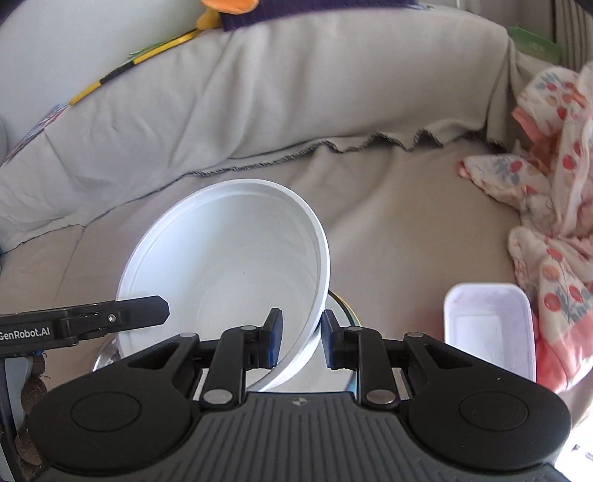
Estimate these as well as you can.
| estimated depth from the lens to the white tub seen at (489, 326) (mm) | 265 |
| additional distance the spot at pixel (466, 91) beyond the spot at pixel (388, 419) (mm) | 365 |
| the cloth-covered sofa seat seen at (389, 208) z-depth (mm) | 383 |
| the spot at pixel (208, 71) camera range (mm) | 407 |
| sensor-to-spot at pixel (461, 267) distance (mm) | 315 |
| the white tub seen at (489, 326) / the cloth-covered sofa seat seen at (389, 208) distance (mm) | 216 |
